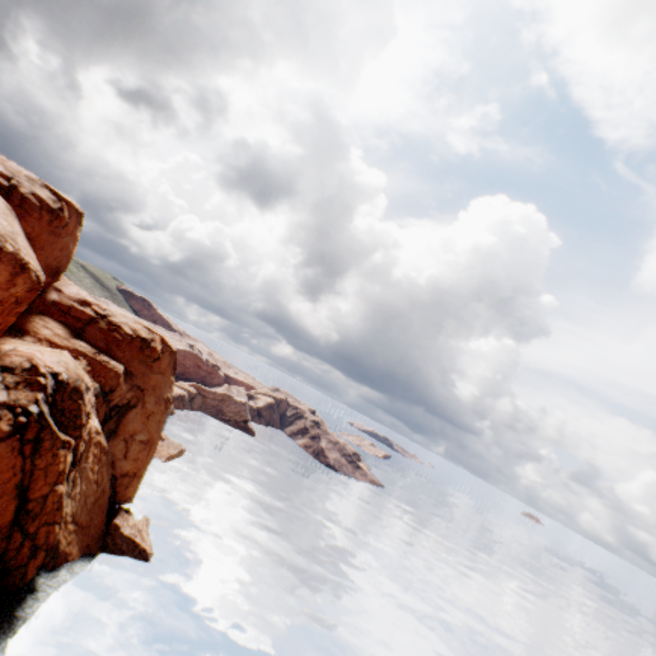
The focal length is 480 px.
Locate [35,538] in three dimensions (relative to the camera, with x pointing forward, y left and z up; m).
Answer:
(35.76, 21.87, -15.63)

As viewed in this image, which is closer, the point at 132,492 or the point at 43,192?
the point at 43,192

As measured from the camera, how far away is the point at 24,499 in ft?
111

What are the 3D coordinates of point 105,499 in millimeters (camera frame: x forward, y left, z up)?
(47896, 22289, -16963)

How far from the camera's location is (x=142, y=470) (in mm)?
58667

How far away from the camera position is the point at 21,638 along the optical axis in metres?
32.4

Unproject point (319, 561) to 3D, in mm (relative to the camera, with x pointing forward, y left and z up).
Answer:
(72506, 1465, -33986)

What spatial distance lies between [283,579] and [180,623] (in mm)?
20308

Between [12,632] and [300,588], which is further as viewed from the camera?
[300,588]

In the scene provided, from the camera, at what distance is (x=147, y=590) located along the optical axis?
4447 centimetres

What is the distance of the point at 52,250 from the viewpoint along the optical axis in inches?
1764

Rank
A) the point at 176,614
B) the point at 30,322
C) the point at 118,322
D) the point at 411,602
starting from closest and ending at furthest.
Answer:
the point at 176,614 → the point at 30,322 → the point at 118,322 → the point at 411,602

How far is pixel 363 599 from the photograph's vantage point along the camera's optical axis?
68.1 metres

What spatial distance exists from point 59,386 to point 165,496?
1356 inches

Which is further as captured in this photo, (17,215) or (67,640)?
(17,215)

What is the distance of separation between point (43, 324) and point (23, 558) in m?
22.3

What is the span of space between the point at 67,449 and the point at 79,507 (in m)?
10.2

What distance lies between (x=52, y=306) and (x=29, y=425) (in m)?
20.7

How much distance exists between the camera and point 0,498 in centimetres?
3203

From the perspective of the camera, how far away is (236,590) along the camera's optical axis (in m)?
52.7

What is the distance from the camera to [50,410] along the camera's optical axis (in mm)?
35934

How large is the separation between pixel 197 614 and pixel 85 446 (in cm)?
1847

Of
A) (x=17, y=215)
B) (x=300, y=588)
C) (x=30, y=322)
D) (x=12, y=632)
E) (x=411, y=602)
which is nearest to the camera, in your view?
(x=12, y=632)
